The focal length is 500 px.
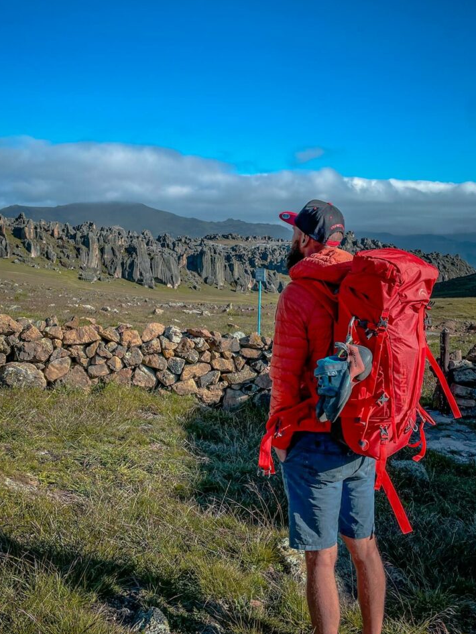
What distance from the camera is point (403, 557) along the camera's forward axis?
429cm

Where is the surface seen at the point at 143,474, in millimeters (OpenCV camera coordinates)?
(-1042, 1724, 5441)

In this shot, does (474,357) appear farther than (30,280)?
No

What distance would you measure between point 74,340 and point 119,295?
49308mm

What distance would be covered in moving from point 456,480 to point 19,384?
6475 mm

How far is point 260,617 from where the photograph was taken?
3330mm

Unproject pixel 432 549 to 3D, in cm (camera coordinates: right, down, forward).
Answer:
(167, 200, 437)

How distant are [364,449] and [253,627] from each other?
1572mm

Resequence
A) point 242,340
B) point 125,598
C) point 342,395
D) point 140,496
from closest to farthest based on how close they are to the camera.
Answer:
1. point 342,395
2. point 125,598
3. point 140,496
4. point 242,340

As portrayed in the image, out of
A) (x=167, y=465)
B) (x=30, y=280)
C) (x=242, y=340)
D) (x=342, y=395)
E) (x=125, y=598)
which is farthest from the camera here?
(x=30, y=280)

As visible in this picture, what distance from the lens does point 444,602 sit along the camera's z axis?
3.60 meters

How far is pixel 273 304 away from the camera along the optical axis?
70.8m

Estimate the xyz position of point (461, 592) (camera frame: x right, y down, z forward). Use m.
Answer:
(1.70, 2.10, 3.87)

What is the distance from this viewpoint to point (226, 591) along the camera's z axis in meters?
3.54

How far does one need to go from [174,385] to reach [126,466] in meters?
3.27

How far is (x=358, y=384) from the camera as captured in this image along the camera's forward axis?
2548 mm

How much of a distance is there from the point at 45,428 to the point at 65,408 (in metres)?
0.72

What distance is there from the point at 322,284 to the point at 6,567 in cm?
281

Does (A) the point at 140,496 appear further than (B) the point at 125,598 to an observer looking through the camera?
Yes

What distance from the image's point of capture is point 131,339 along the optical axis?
8.88 m

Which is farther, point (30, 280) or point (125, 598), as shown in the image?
point (30, 280)

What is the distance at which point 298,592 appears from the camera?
12.0 feet

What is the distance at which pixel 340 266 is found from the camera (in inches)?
105
